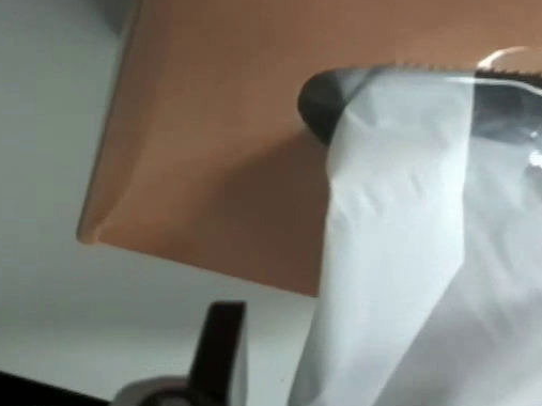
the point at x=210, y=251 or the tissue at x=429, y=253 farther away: The point at x=210, y=251
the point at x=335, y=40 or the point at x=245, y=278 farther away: The point at x=245, y=278
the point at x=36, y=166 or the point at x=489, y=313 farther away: The point at x=36, y=166
